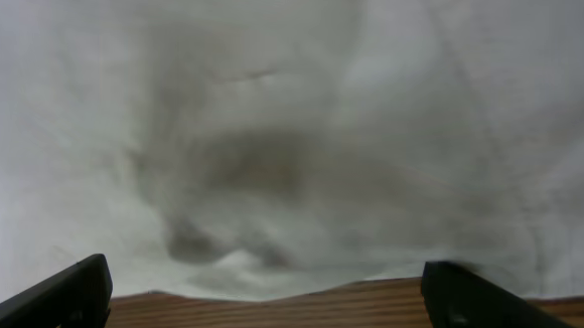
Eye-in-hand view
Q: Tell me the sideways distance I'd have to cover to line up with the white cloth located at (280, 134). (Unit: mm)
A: Right by 2mm.
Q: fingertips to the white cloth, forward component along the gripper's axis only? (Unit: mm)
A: 9mm.
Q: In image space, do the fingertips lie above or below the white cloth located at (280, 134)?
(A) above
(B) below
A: (B)
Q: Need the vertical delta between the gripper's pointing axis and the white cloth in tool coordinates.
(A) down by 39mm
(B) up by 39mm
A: (B)
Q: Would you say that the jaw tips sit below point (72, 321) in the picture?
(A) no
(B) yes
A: (A)
